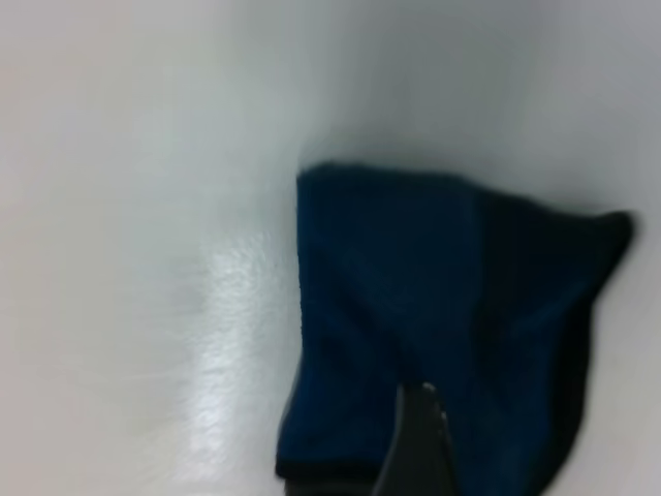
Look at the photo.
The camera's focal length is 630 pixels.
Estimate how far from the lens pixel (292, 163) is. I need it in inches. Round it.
8 in
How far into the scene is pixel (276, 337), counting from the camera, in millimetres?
215 mm
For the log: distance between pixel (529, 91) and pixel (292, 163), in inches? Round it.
3 in
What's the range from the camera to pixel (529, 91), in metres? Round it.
0.19 m
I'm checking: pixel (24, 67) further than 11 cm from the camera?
Yes
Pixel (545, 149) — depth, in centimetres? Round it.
20 cm
